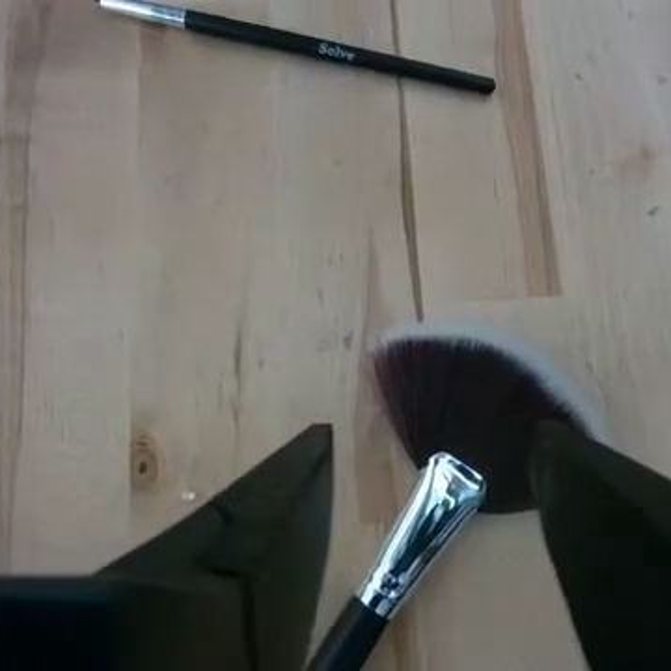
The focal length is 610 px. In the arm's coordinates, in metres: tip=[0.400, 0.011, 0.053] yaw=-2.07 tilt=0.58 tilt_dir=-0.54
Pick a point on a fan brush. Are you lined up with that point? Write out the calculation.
Fan brush: at (459, 420)
Where the gripper would land: (411, 458)
Gap right in the picture ≈ 0.014 m
Gap up in the picture ≈ 0.011 m
Picture right, in the arm's axes = (cos(yaw), sin(yaw)) = (cos(-2.07), sin(-2.07)) = (-0.479, -0.878)
Picture up, in the arm's axes = (-sin(yaw), cos(yaw)) = (0.878, -0.479)
Move = gap right × picture right + gap up × picture up = 0.014 × (-0.479, -0.878) + 0.011 × (0.878, -0.479) = (0.003, -0.018) m
Goal = tip + move = (0.400, 0.011) + (0.003, -0.018) = (0.403, -0.007) m
Length of the move = √(0.003² + (-0.018)²) = 0.018 m
Lined up (within 0.02 m)? 0.018 < 0.02, so yes
